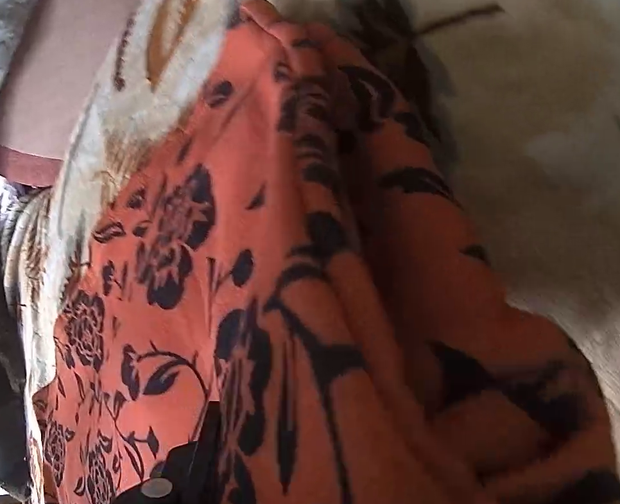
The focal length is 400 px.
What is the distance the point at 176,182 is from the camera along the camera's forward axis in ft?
0.671

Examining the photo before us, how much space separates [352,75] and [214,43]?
17.0 cm

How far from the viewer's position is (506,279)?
10.8 cm

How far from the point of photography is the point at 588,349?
0.090 m

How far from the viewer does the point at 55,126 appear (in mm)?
540

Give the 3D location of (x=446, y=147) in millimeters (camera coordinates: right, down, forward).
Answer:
(47, -37, 127)

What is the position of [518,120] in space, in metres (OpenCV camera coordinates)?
(0.067, -0.044, 0.109)

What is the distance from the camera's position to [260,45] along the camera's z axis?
0.548 ft

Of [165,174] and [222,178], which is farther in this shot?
[165,174]

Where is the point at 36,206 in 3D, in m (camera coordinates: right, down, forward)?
(-0.504, -0.104, 0.608)

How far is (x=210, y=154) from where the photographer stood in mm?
181

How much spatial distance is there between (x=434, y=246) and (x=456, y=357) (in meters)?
0.028

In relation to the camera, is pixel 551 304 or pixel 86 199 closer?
pixel 551 304

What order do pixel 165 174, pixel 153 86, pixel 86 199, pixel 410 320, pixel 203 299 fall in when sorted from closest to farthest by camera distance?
pixel 410 320 → pixel 203 299 → pixel 165 174 → pixel 153 86 → pixel 86 199

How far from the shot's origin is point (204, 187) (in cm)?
17.5

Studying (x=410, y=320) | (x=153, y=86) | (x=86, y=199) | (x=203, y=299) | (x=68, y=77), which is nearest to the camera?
(x=410, y=320)

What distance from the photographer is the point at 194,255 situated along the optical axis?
169mm

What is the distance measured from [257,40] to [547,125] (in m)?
0.132

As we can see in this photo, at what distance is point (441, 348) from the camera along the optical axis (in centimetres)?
8.0

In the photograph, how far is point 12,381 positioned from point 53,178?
1.320 ft

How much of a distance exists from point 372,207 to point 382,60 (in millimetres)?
79

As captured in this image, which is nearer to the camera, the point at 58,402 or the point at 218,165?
the point at 218,165

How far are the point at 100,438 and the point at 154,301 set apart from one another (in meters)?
0.123
